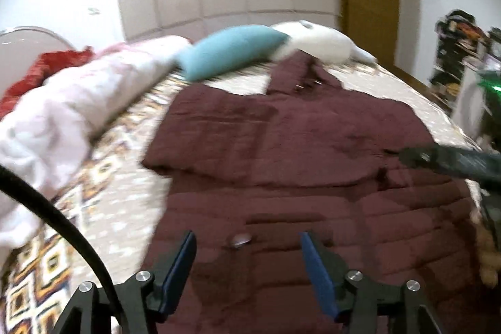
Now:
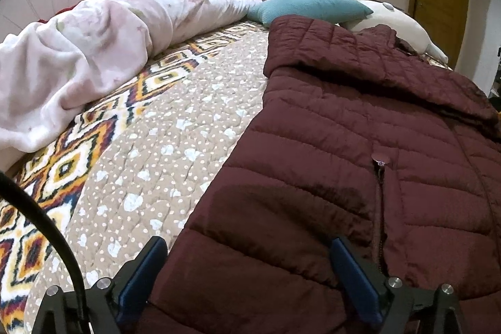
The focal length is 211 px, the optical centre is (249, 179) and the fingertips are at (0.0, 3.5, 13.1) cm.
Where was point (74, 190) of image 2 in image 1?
[64, 279]
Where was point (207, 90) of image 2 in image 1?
[134, 187]
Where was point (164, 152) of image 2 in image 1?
[112, 250]
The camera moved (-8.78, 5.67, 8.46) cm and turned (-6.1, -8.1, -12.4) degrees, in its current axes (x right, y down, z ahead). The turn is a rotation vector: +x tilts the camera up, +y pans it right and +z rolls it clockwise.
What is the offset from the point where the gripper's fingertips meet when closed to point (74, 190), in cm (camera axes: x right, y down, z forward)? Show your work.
Same point in image 1: (64, 279)
Lens distortion: too large to triangulate
Depth ≈ 16.4 cm
Right of the camera ≈ -18.4 cm
Down from the camera ≈ 1.1 cm
From the fingertips = (right, down, depth) - fingertips = (-18.4, 1.1, 16.4) - (0.0, 3.5, 13.1) = (-18.4, -2.4, 3.3) cm
Between the fingers? no
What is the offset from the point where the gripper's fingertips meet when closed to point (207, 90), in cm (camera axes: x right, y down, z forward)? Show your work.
Same point in image 1: (134, 187)
Lens distortion: too large to triangulate
Depth ≈ 25.3 cm
Right of the camera ≈ -5.5 cm
Down from the camera ≈ -11.5 cm
From the fingertips = (right, down, depth) - fingertips = (-5.5, -11.5, 25.3) - (0.0, 3.5, 13.1) = (-5.5, -15.0, 12.2) cm
Between the fingers? no
